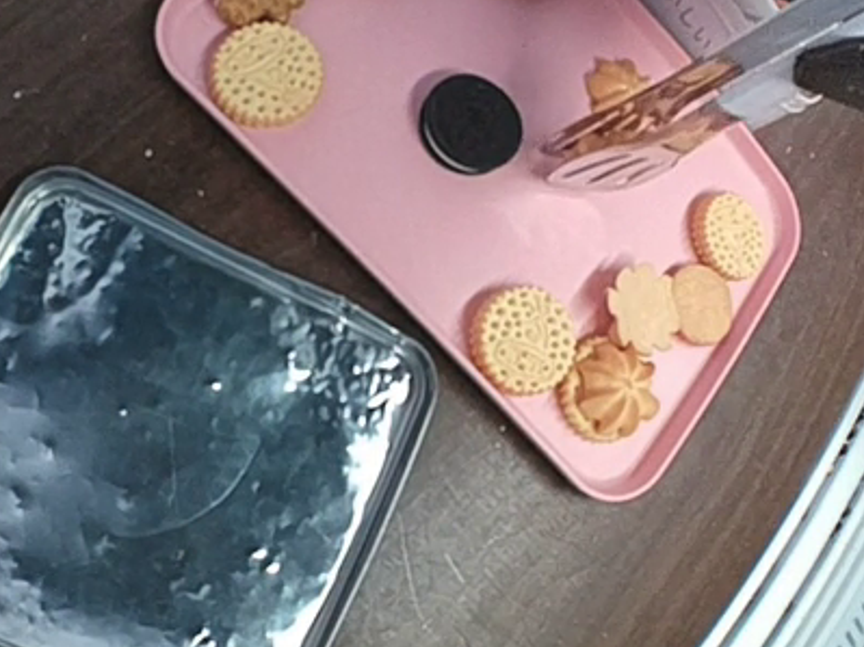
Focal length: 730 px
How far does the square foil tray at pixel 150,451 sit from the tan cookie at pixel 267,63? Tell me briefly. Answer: Looks like 16.3 centimeters.
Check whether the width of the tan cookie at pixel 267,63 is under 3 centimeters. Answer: No.
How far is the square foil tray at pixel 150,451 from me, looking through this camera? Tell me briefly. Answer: 26.8 centimeters, roughly.
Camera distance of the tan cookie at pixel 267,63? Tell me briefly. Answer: Roughly 28.6 centimeters from the viewpoint.
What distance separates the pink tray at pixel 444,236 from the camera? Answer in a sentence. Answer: It's roughly 30.8 centimeters from the lens.
